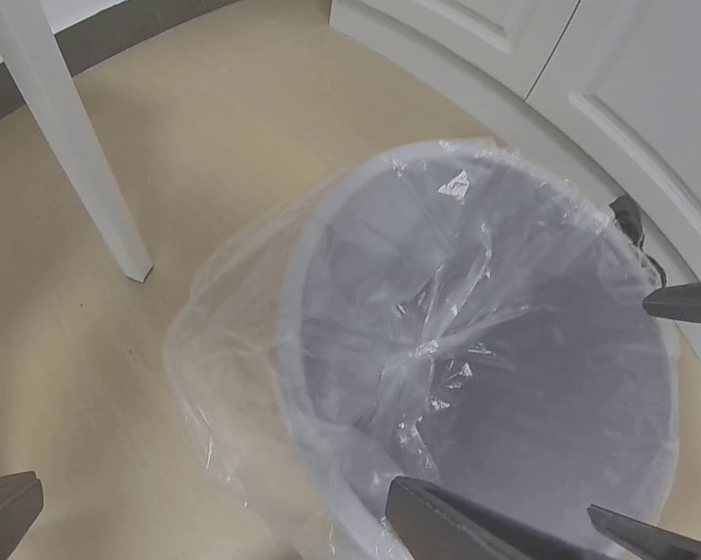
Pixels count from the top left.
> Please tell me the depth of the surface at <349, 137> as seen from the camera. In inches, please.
About 22.0in.
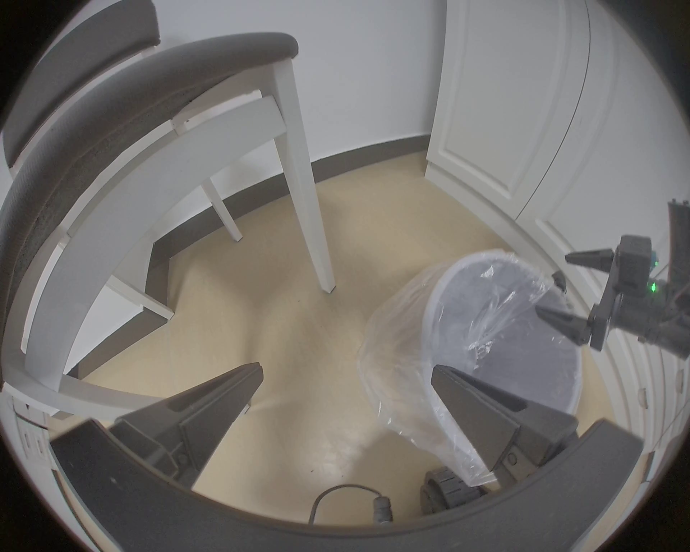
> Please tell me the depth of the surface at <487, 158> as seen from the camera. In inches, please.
About 16.1in.
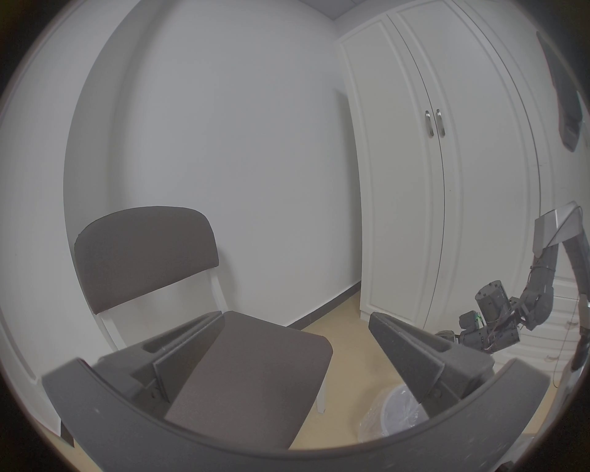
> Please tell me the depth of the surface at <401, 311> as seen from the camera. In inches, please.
About 26.8in.
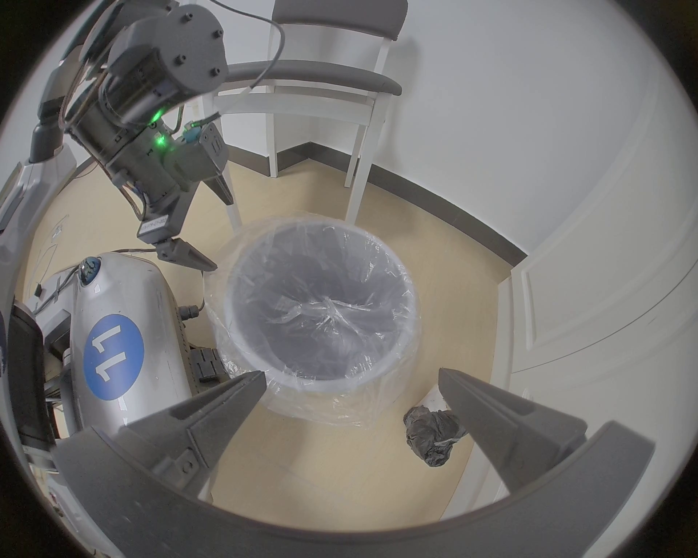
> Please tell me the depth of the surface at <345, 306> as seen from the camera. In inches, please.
About 11.4in.
